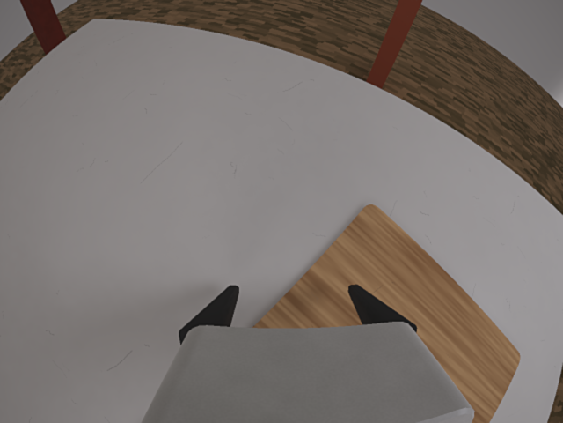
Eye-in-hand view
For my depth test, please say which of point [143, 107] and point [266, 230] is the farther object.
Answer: Point [143, 107] is deeper.
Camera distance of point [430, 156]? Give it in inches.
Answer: 10.3 inches.
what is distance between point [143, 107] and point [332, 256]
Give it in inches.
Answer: That's roughly 9.9 inches.
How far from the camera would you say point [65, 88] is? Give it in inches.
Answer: The camera is 10.4 inches from point [65, 88].
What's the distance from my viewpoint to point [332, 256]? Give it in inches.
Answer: Depth: 8.0 inches.
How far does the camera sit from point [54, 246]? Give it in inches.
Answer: Somewhere near 7.2 inches.
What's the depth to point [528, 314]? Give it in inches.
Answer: It's about 7.7 inches away.
